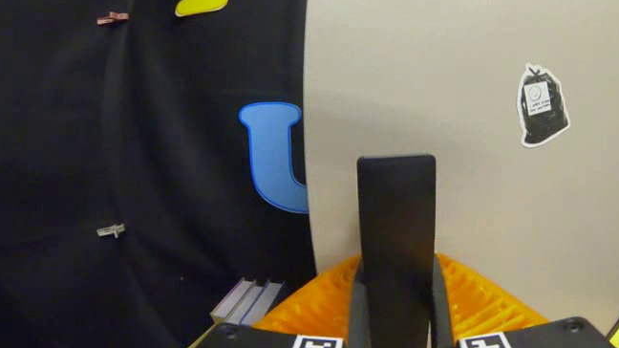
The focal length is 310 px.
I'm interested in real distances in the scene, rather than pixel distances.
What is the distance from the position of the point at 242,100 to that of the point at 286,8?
0.901 feet

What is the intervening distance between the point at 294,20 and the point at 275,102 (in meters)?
0.228

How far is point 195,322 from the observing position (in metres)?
0.867

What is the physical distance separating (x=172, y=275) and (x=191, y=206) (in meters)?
0.291

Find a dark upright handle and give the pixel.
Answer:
(396,246)

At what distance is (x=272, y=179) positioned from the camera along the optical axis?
73.8 cm

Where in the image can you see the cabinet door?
[471,54]

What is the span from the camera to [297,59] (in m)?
0.679

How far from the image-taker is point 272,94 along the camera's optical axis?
70.7cm

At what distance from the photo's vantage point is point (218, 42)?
0.700 metres

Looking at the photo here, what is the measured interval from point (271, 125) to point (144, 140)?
1.245ft

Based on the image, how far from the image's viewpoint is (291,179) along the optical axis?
72.9cm

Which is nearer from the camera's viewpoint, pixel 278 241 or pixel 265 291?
pixel 265 291

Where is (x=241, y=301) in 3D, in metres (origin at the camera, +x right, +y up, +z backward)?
(-0.127, -0.241, -0.474)

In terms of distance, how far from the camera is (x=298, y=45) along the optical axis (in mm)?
671

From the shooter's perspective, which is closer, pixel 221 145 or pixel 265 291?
pixel 265 291

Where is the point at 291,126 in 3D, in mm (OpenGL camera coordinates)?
(-43, 122, -715)

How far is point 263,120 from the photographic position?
724 mm
